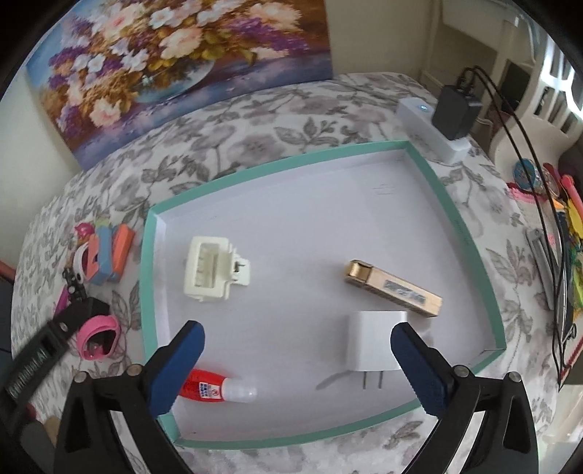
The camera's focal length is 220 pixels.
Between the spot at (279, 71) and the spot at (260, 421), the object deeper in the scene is the spot at (279, 71).
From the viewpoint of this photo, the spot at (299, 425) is 14 cm away.
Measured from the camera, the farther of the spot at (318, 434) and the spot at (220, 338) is the spot at (220, 338).
